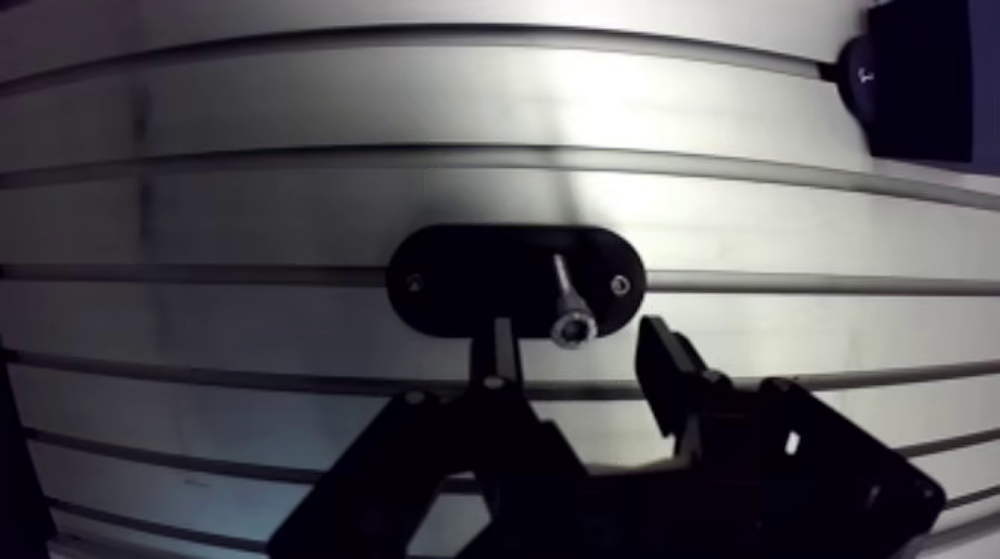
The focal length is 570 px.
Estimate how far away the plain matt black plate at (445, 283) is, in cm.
23.1
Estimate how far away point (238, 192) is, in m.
0.228
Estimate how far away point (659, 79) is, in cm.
21.6
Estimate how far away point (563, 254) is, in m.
0.222
